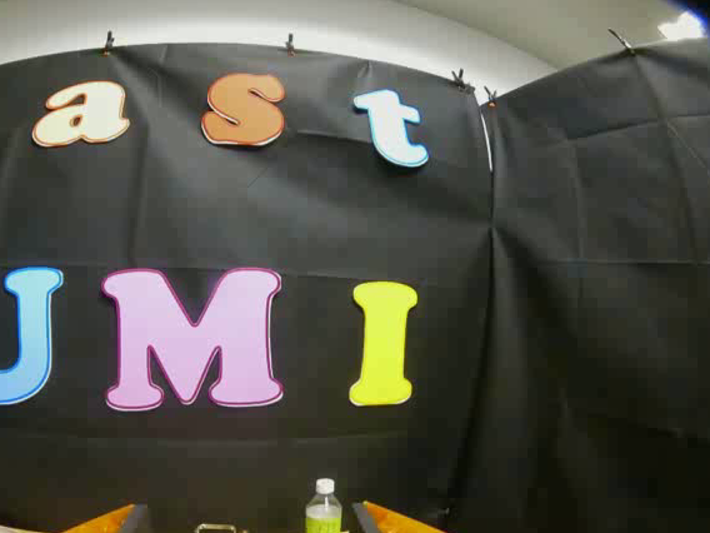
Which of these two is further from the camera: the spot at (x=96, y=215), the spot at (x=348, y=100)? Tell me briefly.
The spot at (x=348, y=100) is more distant.
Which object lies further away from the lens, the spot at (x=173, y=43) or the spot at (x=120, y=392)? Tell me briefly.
The spot at (x=173, y=43), I'd say.
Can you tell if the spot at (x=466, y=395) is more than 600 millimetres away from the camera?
Yes
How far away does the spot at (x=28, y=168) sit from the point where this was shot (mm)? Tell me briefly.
That's 677 millimetres.
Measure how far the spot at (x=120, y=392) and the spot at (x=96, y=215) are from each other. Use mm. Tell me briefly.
Looks like 418 millimetres.
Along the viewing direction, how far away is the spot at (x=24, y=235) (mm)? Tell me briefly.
Approximately 644 millimetres.
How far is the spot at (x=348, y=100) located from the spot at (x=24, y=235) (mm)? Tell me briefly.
871 millimetres or so.
